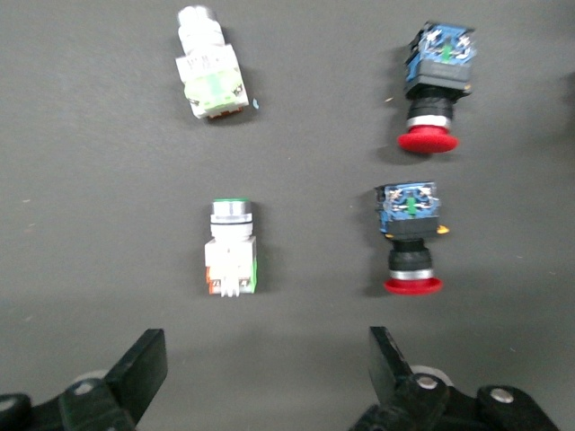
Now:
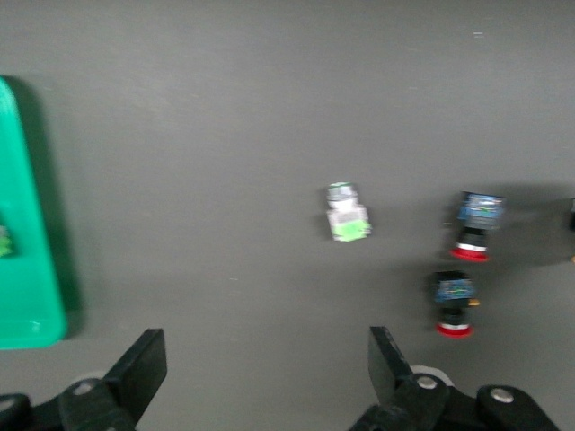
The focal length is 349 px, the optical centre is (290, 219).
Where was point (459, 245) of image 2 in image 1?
[412, 121]
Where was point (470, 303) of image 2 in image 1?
[435, 228]
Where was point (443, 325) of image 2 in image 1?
[395, 275]
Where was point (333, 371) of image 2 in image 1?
[212, 375]
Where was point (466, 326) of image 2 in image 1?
[432, 272]
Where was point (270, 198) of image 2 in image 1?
[88, 54]
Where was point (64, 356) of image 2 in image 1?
out of view
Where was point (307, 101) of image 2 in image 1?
out of view
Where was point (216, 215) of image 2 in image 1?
out of view
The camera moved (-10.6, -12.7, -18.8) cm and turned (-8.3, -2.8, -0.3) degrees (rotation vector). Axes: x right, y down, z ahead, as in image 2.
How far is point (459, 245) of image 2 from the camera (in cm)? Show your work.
In image 1: (412, 121)
Lens distortion: small
With the camera's turn undone = (412, 121) rotated by (8.3, 2.8, 0.3) degrees = (439, 62)
Disparity in y = 62 - 245 = -183 px
Pixels from centre = 62 - 219 = -157 px
Depth = (focal length · move down - pixels from centre · move ahead) / disparity = (349 · (-12.7) - (-157) · (-18.8)) / (-183) = (-4432.3 - 2951.6) / (-183) = -7383.9 / (-183) = 40.3 cm
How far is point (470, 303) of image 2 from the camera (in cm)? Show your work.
In image 1: (435, 228)
Lens distortion: small
With the camera's turn undone = (435, 228) rotated by (8.3, 2.8, 0.3) degrees = (457, 178)
Disparity in y = 178 - 303 = -125 px
Pixels from centre = 178 - 219 = -41 px
Depth = (focal length · move down - pixels from centre · move ahead) / disparity = (349 · (-12.7) - (-41) · (-18.8)) / (-125) = (-4432.3 - 770.8) / (-125) = -5203.1 / (-125) = 41.6 cm
